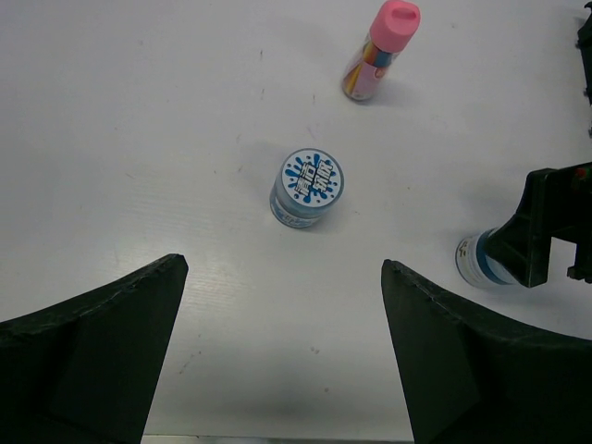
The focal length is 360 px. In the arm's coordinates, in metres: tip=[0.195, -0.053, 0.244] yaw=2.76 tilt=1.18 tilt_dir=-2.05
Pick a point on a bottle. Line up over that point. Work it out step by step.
Bottle: pixel (395, 23)
Where the gripper would land: (239, 305)
Gap right in the image ~ 0.125 m
Gap up in the image ~ 0.258 m
Image right, in the arm's axes = (cos(yaw), sin(yaw)) = (cos(2.76), sin(2.76)) = (-0.928, 0.372)
Image up, in the arm's axes = (-sin(yaw), cos(yaw)) = (-0.372, -0.928)
Move = gap right * image right + gap up * image up = 0.125 * (-0.928, 0.372) + 0.258 * (-0.372, -0.928) = (-0.212, -0.193) m
Target = tip + move = (0.195, -0.053) + (-0.212, -0.193) = (-0.017, -0.246) m
Distance to move = sqrt((-0.212)**2 + (-0.193)**2) = 0.287 m
Lined up already (within 0.02 m)? 0.287 >= 0.02, so no
